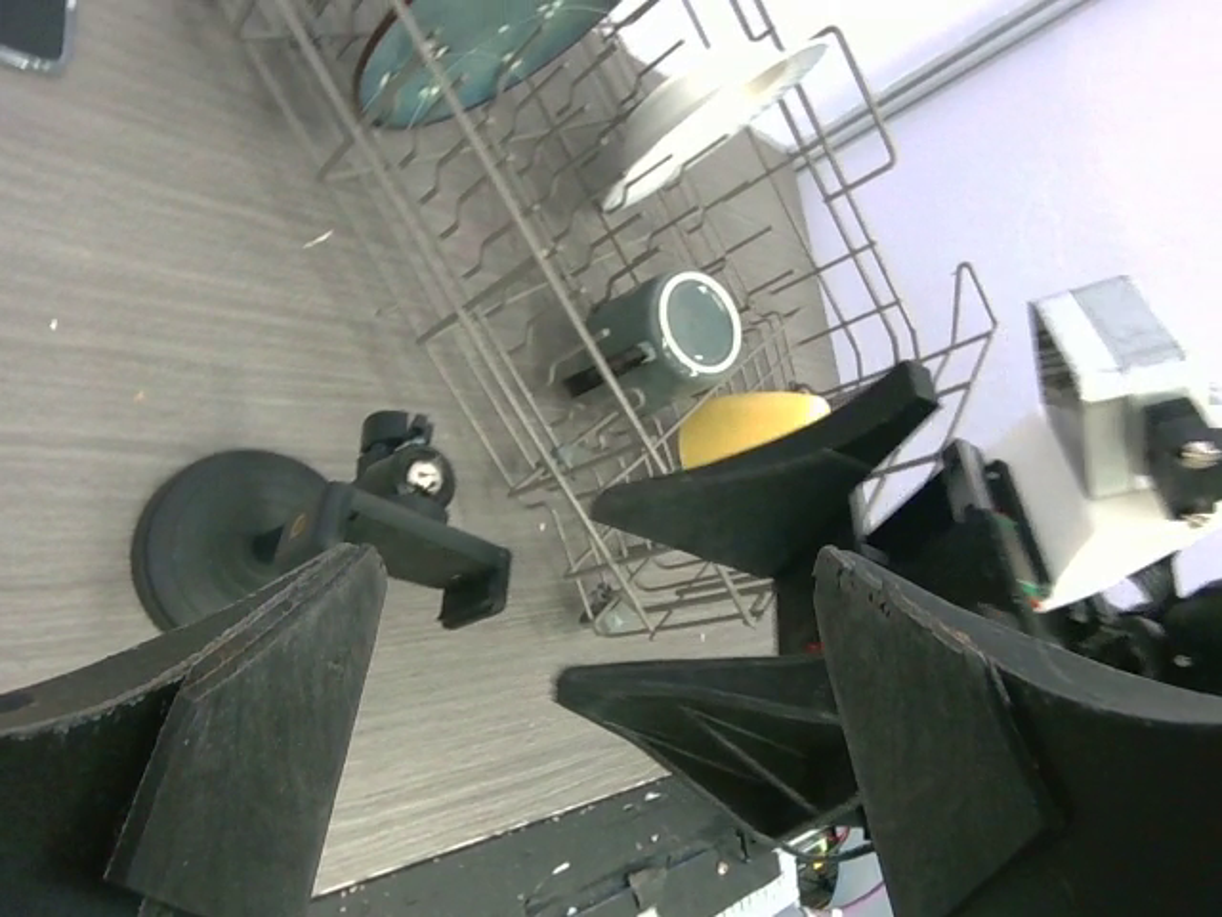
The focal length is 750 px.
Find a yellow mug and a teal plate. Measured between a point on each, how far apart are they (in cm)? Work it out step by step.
Yellow mug: at (728, 425), depth ≈ 56.7 cm
Teal plate: at (482, 37), depth ≈ 47.7 cm
Gap in the image plane ≈ 29.8 cm
Depth gap = 56.7 − 47.7 = 9.0 cm
Straight-line distance = √(gap in the image plane² + depth gap²) = √(29.8² + 9.0²) = 31.1 cm
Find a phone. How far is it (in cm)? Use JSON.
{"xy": [41, 46], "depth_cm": 37.6}
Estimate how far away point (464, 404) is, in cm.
51.6
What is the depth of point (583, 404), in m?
0.565
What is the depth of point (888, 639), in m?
0.110
